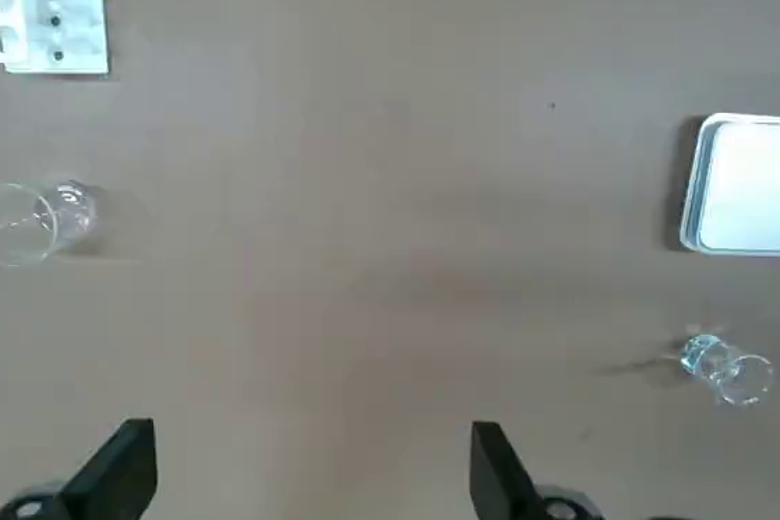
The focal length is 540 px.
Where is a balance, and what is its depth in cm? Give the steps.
Pixel: (741, 187)
Edges: (734, 253), (738, 114)
Apparent span = √((738 − 734)² + (253 − 114)²) = 139 px
Real span ≈ 14.9 cm
Distance = focal length × real span ÷ apparent span = 540 × 14.9 ÷ 139 = 57.9 cm
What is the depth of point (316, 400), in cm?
64.4
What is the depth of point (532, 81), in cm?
57.5
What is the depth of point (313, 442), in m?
0.655
